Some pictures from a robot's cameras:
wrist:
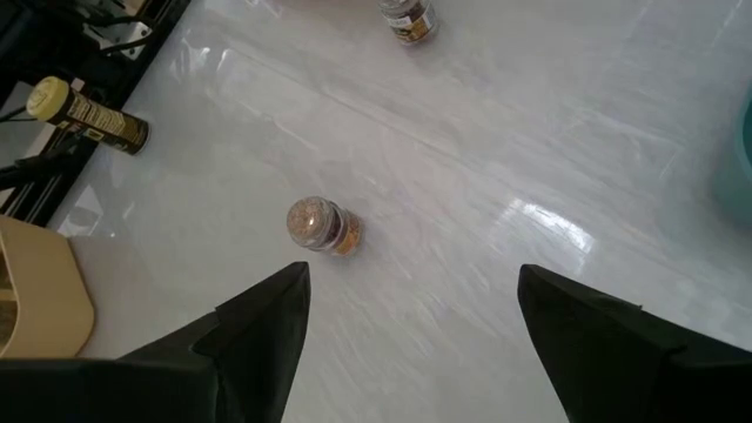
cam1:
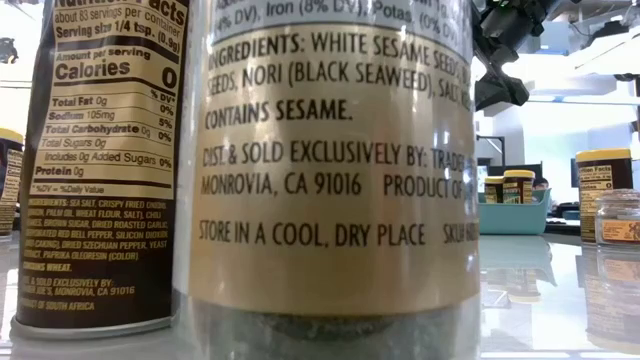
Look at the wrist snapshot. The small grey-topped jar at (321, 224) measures 1.5 inches across.
